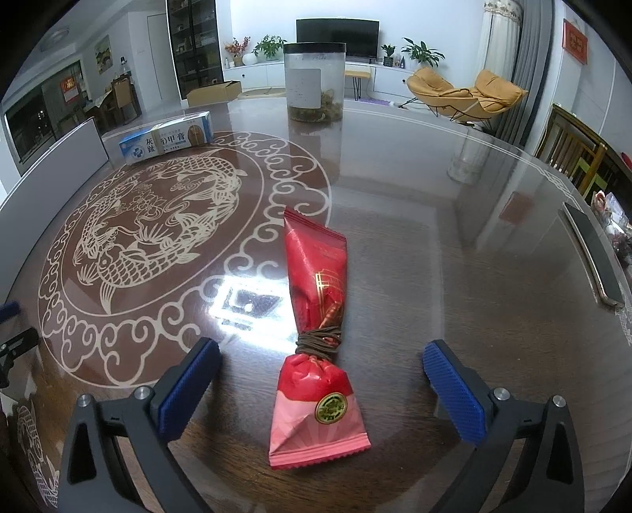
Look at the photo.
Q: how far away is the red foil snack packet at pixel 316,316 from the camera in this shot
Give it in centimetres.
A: 10.1
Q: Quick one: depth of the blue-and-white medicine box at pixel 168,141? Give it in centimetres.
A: 24.4
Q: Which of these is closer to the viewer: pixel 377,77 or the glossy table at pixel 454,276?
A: glossy table at pixel 454,276
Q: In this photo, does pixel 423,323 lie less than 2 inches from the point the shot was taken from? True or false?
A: False.
